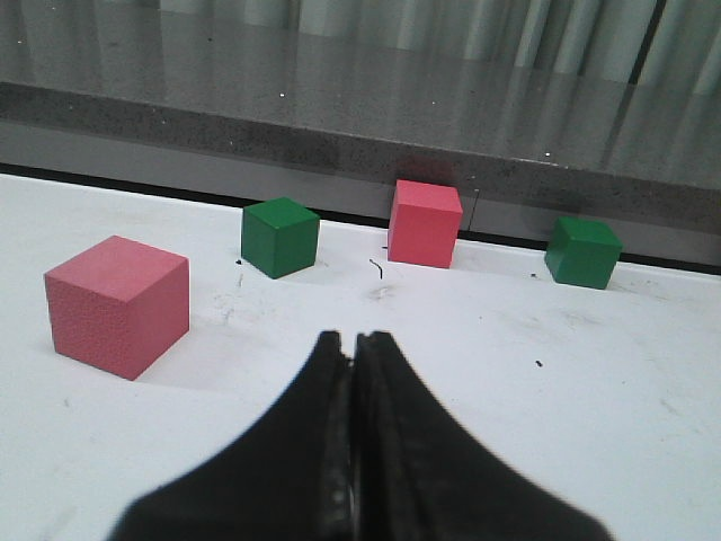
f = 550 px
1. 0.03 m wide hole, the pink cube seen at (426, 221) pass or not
no
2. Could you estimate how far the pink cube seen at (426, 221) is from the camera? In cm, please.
50.2 cm
